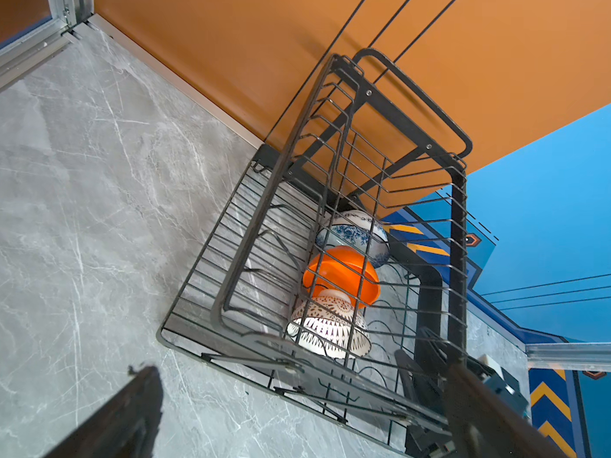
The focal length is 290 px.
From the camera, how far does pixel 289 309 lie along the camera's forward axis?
1.484 feet

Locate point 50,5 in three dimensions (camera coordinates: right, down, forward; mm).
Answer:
(-371, -305, 411)

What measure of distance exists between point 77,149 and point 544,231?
2.327 ft

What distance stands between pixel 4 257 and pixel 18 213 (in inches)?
1.82

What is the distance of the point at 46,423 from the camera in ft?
0.950

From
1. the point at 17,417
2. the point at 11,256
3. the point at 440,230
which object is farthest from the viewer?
the point at 440,230

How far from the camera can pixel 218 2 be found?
37.6 centimetres

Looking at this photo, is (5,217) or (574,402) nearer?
(5,217)

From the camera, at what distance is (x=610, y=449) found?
2.036 feet

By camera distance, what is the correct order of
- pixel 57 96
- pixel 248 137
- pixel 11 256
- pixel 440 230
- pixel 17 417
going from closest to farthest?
1. pixel 17 417
2. pixel 11 256
3. pixel 57 96
4. pixel 248 137
5. pixel 440 230

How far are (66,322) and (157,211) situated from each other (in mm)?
152

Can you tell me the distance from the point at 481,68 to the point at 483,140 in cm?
9.9

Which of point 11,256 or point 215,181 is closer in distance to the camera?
point 11,256

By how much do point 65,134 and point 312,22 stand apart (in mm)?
339

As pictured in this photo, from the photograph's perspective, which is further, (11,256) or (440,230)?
(440,230)

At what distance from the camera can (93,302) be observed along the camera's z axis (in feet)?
1.093

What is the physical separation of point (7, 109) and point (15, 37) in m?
0.120

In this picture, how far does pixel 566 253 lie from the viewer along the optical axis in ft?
1.681

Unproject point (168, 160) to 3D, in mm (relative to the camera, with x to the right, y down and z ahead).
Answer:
(-200, -94, 422)

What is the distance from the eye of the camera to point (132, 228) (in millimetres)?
374

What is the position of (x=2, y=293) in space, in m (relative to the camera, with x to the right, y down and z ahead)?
(-0.307, 0.061, 0.297)

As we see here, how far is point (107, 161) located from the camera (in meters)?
0.380

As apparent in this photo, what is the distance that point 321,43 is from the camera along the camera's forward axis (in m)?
0.372
